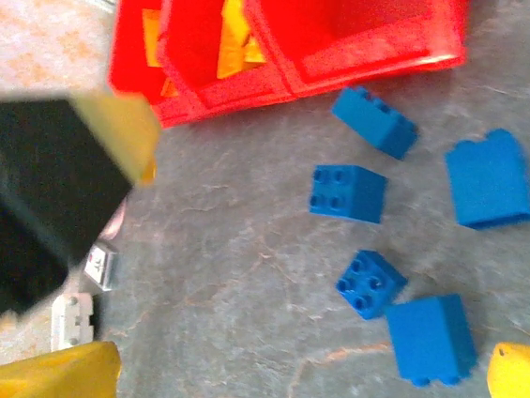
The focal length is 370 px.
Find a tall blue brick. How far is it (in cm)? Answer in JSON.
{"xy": [347, 191], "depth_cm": 21.8}
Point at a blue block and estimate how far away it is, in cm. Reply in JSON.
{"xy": [492, 194], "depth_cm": 17.1}
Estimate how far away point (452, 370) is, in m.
0.175
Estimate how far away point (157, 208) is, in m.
0.453
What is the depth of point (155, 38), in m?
0.376
